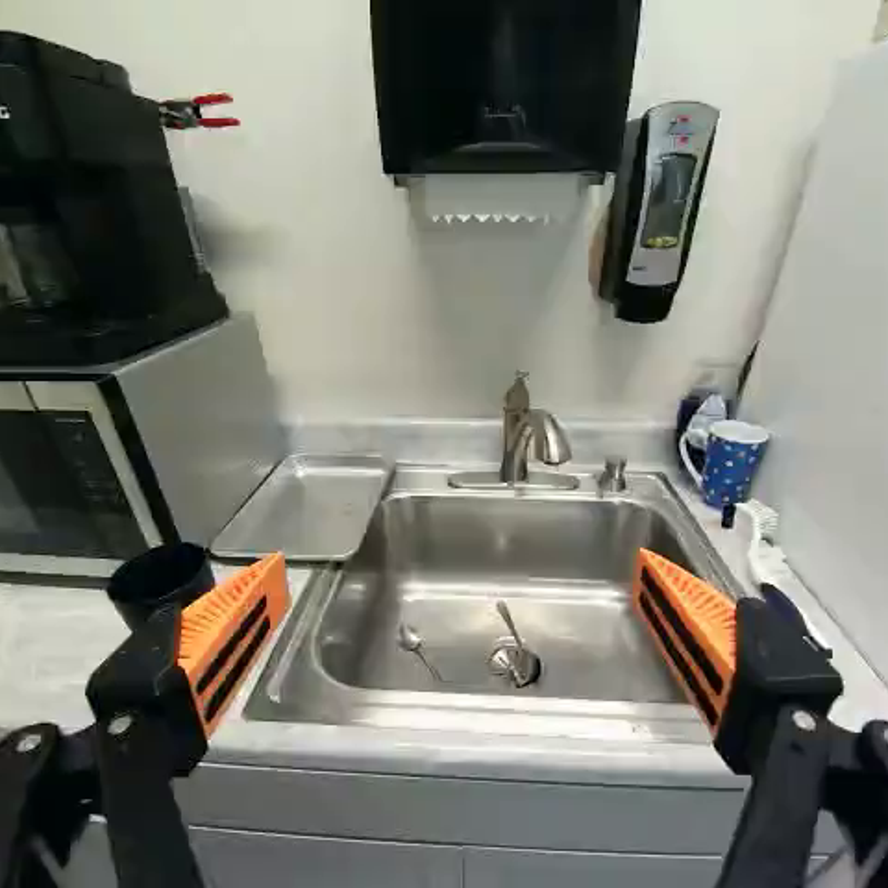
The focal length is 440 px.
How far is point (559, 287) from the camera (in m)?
0.80
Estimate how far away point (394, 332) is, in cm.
86.0
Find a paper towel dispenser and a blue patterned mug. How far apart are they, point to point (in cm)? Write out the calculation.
Paper towel dispenser: pixel (487, 84), depth ≈ 49.5 cm
Blue patterned mug: pixel (739, 443), depth ≈ 71.7 cm
Offset across the image ≈ 58.3 cm
Depth offset = 71.7 − 49.5 = 22.2 cm
Distance = √(offset across the image² + depth offset²) = √(58.3² + 22.2²) = 62.4 cm
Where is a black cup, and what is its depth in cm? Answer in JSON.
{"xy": [171, 574], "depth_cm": 49.1}
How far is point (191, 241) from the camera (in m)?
0.67
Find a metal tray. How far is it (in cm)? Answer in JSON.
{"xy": [311, 513], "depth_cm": 79.4}
